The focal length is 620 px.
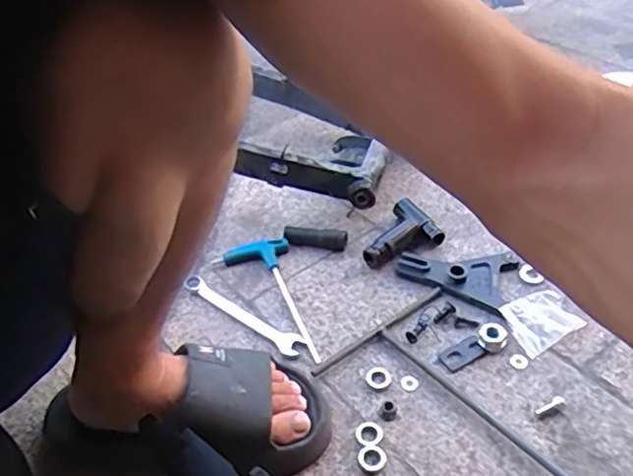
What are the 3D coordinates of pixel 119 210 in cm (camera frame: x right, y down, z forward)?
(-10.6, -1.4, 33.3)

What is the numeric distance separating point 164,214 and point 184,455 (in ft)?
0.722

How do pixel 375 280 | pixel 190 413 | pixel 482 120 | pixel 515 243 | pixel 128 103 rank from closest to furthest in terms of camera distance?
pixel 482 120 → pixel 515 243 → pixel 128 103 → pixel 190 413 → pixel 375 280

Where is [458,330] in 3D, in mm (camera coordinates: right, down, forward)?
(148, 97, 647)

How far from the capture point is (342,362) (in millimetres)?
629

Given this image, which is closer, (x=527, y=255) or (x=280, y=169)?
(x=527, y=255)

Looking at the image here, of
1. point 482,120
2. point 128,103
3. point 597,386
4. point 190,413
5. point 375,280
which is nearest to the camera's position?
point 482,120

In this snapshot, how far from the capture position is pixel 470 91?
24.0cm

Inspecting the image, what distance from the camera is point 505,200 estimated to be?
0.830ft

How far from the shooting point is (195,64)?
0.294m

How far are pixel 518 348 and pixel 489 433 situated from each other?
0.103m

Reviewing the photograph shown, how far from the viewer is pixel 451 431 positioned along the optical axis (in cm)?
56.6

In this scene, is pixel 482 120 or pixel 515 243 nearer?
pixel 482 120

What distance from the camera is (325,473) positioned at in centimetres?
54.2

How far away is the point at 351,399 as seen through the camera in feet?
1.954

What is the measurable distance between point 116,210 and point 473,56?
0.660 ft

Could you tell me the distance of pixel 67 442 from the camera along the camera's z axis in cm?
55.4

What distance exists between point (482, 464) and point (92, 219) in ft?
1.284

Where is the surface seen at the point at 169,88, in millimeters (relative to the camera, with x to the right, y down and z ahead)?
(-71, -72, 299)

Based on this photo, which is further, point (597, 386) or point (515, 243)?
point (597, 386)

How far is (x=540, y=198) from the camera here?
25.0cm

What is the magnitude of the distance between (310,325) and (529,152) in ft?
1.475

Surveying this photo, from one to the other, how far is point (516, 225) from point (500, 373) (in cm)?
39.1
